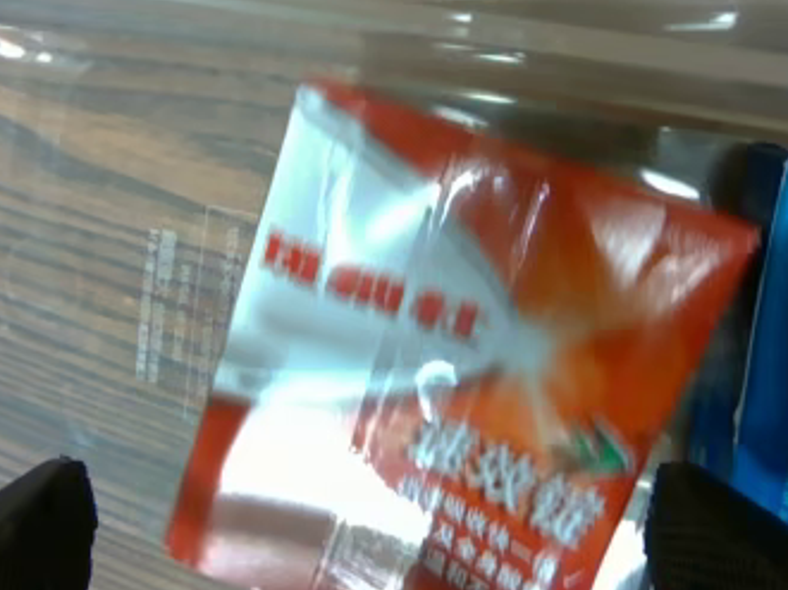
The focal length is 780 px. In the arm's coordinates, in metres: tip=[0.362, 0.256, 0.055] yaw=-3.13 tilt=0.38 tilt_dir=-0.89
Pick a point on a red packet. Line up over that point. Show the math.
Red packet: pixel (485, 297)
Going straight down, the gripper lands at: (392, 437)
Gap right in the image ≈ 0.012 m
Gap up in the image ≈ 0.021 m
Image right, in the arm's axes = (cos(yaw), sin(yaw)) = (cos(-3.13), sin(-3.13)) = (-1.000, -0.012)
Image up, in the arm's axes = (-sin(yaw), cos(yaw)) = (0.012, -1.000)
Move = gap right * image right + gap up * image up = 0.012 * (-1.000, -0.012) + 0.021 * (0.012, -1.000) = (-0.012, -0.021) m
Target = tip + move = (0.362, 0.256) + (-0.012, -0.021) = (0.350, 0.235) m
Distance to move = sqrt((-0.012)^2 + (-0.021)^2) = 0.024 m
Lined up to begin with (within 0.02 m)? 0.024 >= 0.02, so no
